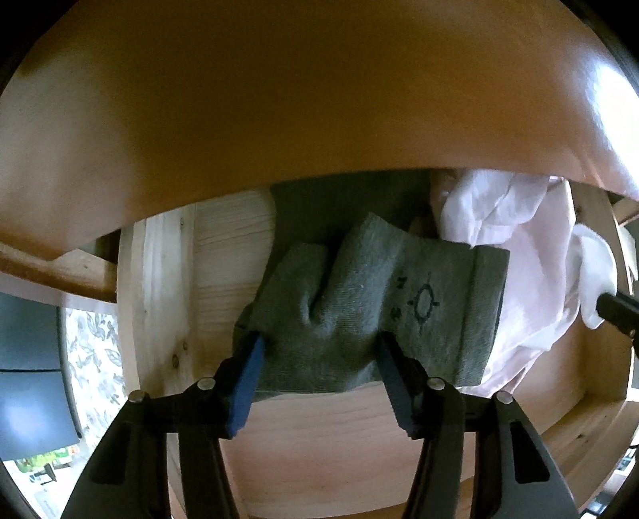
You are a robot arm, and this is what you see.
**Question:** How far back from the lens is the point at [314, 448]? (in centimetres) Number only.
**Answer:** 13.0

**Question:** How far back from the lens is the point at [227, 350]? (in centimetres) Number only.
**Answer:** 14.5

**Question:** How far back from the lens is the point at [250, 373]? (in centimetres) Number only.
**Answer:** 9.8

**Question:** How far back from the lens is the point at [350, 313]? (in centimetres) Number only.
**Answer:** 12.4

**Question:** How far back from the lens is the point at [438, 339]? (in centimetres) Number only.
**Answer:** 12.7

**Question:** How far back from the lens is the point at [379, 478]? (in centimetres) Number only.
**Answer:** 12.3

